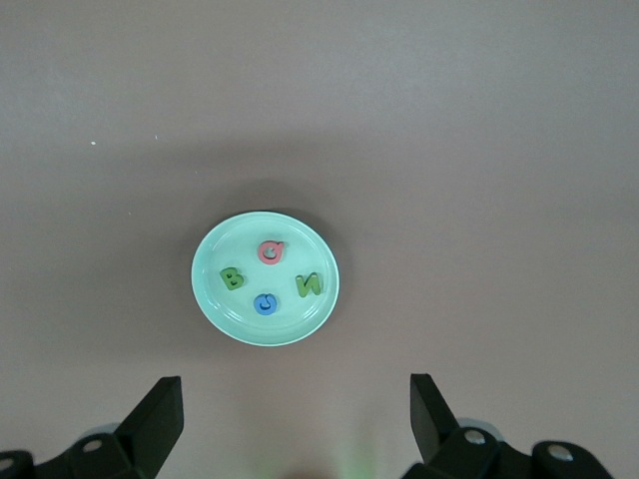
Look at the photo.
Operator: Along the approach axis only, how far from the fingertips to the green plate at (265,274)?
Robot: 374 mm
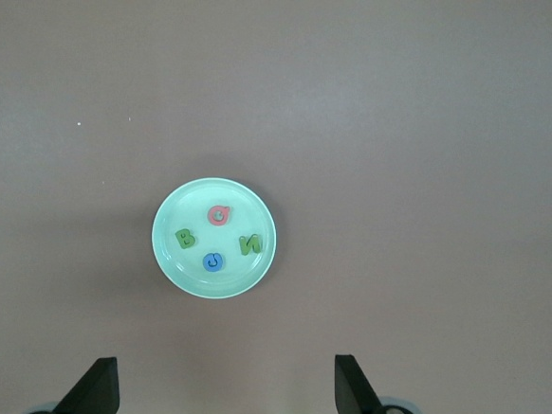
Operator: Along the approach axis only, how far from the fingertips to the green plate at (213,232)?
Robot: 444 mm
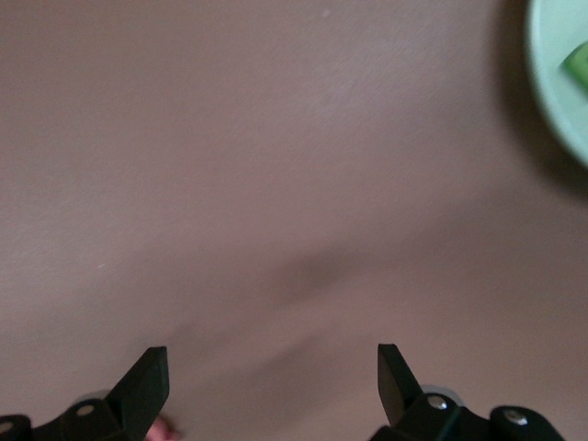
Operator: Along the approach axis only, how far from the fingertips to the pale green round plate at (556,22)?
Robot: 61 mm
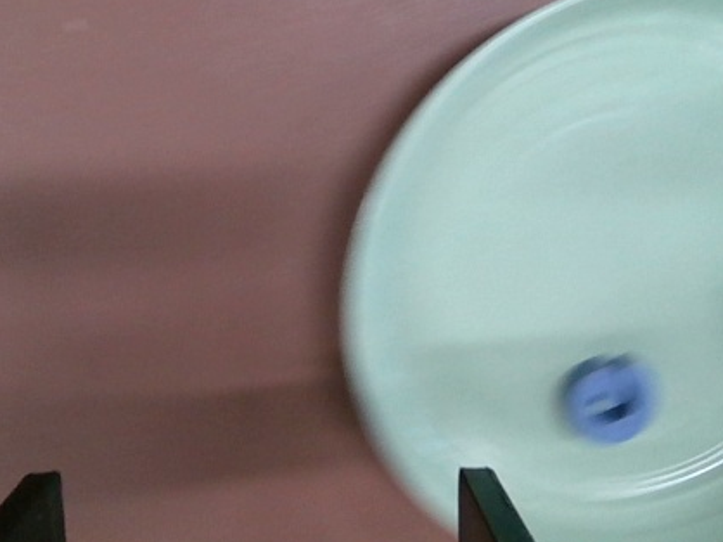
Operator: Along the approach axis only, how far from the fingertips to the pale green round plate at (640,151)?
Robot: 67 mm
